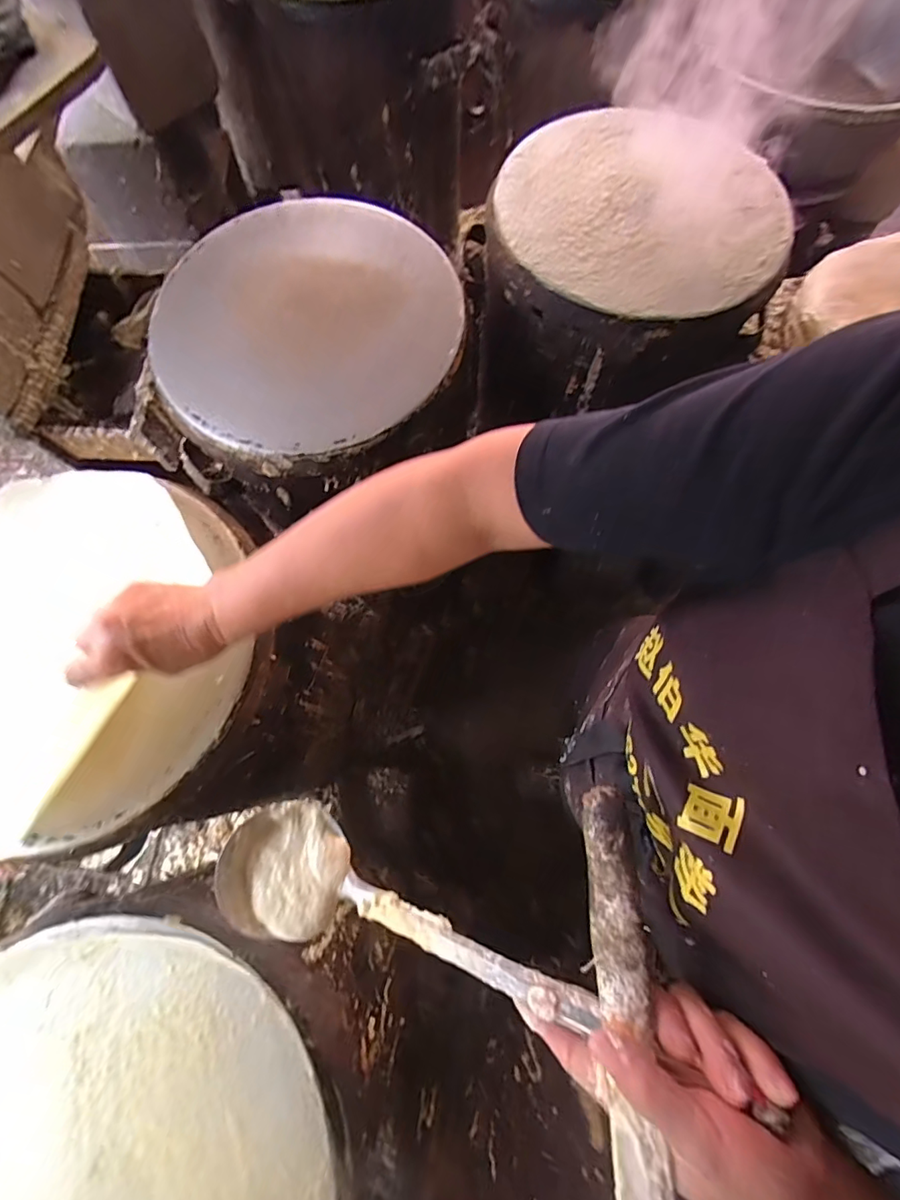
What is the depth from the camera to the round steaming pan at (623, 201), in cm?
64.9
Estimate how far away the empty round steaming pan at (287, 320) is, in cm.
63.2
